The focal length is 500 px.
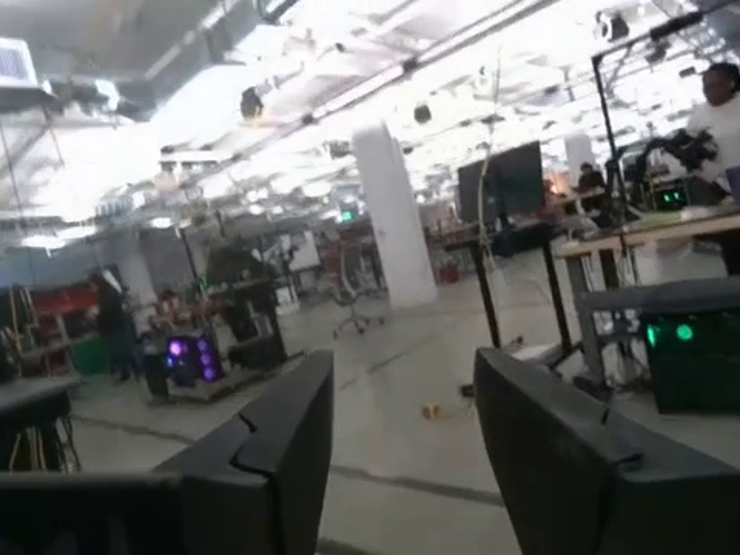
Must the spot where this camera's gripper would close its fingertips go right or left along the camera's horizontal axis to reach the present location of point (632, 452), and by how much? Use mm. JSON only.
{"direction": "right", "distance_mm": 25}

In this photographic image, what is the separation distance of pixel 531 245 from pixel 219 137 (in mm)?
3300

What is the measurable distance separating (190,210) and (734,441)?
14.693ft

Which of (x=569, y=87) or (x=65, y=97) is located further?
(x=569, y=87)

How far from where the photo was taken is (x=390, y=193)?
207.05 inches

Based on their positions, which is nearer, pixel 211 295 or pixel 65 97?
pixel 65 97

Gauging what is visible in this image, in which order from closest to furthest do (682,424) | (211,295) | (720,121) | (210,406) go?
(682,424) < (720,121) < (210,406) < (211,295)

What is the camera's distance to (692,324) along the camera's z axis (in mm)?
2247

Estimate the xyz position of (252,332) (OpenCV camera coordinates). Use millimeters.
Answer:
(-1121, 518, 4683)

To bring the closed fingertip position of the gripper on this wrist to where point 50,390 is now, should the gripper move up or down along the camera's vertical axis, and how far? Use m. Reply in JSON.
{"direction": "down", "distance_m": 0.216}

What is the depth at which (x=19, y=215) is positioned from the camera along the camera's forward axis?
13.604ft

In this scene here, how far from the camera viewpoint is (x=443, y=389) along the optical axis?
333.4 centimetres

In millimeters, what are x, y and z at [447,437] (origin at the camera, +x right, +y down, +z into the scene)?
(409, 843, 2637)

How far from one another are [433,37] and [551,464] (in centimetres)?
493.3

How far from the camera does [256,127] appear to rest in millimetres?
4969

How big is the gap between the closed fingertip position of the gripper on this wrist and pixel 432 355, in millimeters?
4097

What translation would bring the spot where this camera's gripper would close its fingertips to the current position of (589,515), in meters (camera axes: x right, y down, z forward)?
(0.021, 0.011, -0.046)

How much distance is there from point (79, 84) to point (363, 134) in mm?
2622

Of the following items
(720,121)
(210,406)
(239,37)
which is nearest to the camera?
(720,121)

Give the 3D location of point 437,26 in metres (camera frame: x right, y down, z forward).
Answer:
(0.568, -2.136, 4.247)

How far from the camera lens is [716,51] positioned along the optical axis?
3.09 m

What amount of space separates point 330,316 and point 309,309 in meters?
0.25

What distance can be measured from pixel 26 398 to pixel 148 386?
12.791 feet

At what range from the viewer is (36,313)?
4347 millimetres

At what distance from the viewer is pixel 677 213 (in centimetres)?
265.1

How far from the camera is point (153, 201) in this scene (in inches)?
185.70

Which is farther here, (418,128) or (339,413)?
(418,128)
